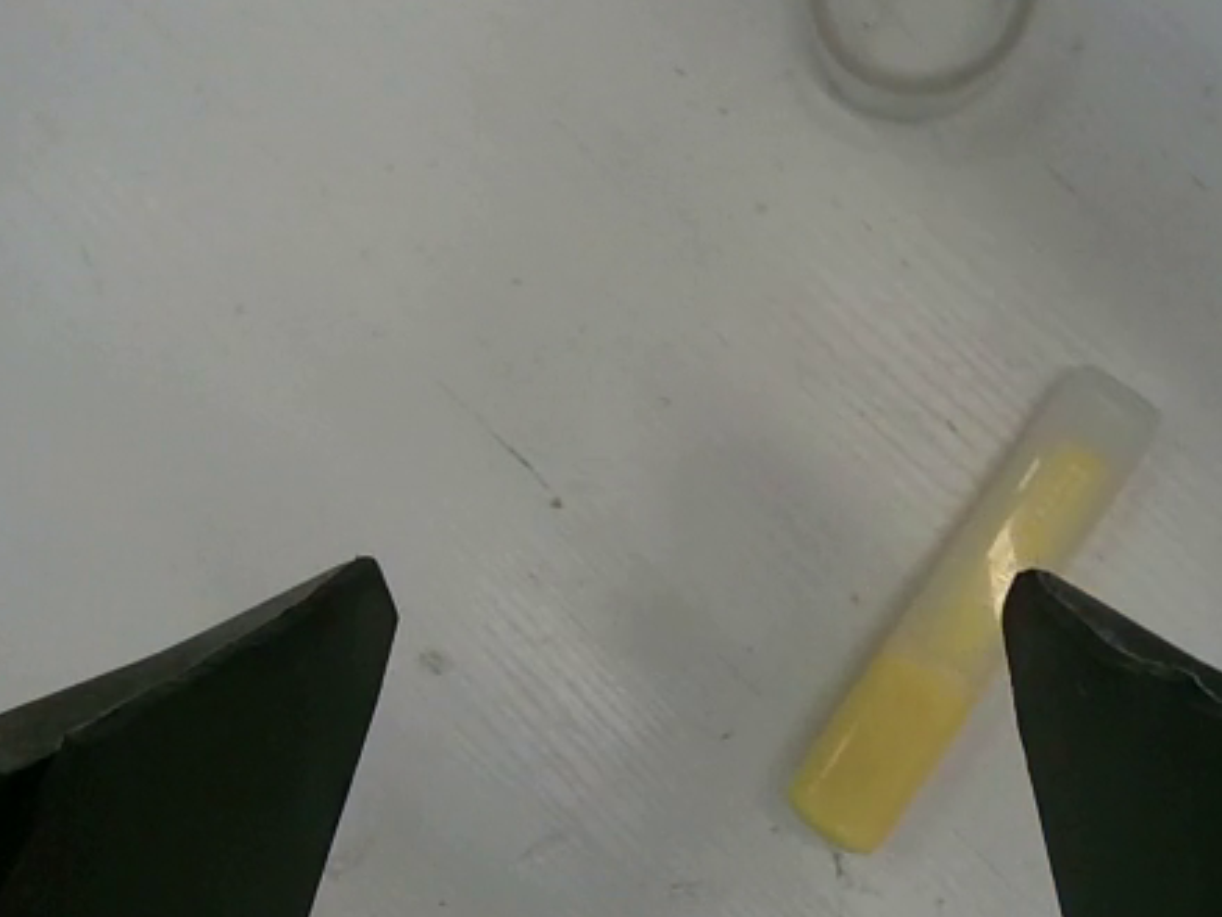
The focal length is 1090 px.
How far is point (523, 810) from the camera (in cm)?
25.7
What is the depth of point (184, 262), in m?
0.260
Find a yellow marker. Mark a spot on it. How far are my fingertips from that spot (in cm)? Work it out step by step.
Where the fingertips would meet: pixel (693, 590), depth ≈ 14.9 cm
Yellow marker: pixel (973, 607), depth ≈ 23.5 cm
Ahead = object depth − fingertip depth = 23.5 − 14.9 = 8.6 cm
Right of the fingertips ≈ 5.7 cm
Down from the fingertips ≈ 1.3 cm
Straight-line distance = √(ahead² + right² + down²) = √(8.6² + 5.7² + 1.3²) = 10.4 cm
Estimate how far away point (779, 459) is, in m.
0.251
